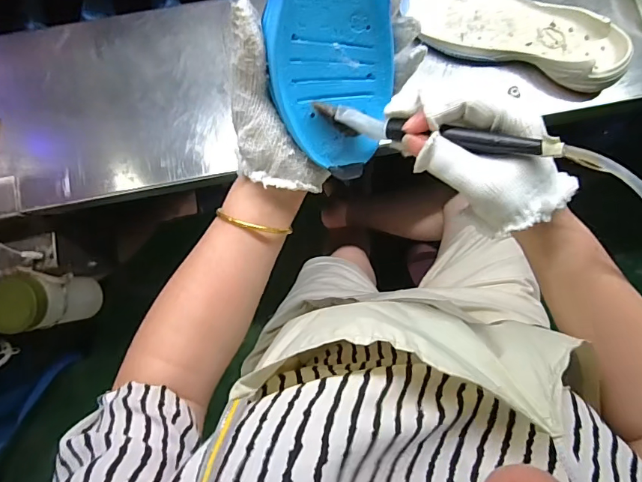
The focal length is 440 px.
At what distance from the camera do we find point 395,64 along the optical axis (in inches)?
12.46

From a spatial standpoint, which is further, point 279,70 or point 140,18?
point 140,18

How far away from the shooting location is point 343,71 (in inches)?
12.27

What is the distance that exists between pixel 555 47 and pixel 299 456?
1.844ft

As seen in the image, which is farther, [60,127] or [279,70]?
[60,127]

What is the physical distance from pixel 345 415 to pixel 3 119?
2.044ft

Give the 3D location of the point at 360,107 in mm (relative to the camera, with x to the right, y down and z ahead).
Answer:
(31, -100, 327)

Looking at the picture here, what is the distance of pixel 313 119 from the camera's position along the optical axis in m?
0.321

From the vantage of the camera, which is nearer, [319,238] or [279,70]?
[279,70]

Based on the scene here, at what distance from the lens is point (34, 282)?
2.054ft

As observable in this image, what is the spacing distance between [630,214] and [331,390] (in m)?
1.187

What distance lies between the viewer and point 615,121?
0.935 m

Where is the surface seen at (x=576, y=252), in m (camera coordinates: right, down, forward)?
(0.170, 0.007, 0.277)

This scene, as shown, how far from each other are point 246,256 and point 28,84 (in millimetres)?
475

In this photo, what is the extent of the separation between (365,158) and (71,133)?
1.457 ft

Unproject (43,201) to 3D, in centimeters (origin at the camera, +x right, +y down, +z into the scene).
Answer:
(-34.6, -5.1, 59.2)

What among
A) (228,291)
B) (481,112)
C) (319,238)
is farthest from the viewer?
(319,238)

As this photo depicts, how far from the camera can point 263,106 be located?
0.306 meters

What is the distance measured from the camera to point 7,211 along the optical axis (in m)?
0.593

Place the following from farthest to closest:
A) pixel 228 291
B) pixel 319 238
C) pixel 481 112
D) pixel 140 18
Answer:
pixel 319 238 > pixel 140 18 > pixel 228 291 > pixel 481 112

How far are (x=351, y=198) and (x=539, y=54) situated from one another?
0.506 m

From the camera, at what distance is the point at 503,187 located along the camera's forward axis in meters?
0.261

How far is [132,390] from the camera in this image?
320mm
